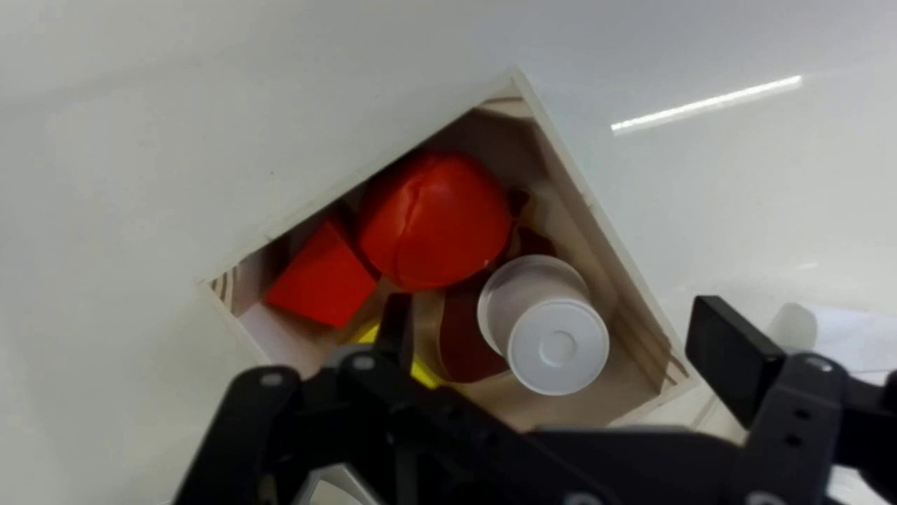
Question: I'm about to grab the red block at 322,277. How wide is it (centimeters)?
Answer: About 3 centimeters, judging by the image.

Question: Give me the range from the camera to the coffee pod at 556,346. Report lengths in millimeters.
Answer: Looks like 182 millimeters.

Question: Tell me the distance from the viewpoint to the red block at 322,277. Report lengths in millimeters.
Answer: It's about 192 millimeters away.

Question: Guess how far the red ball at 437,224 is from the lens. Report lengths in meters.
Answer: Its depth is about 0.18 meters.

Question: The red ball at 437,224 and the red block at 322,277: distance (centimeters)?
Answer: Approximately 5 centimeters.

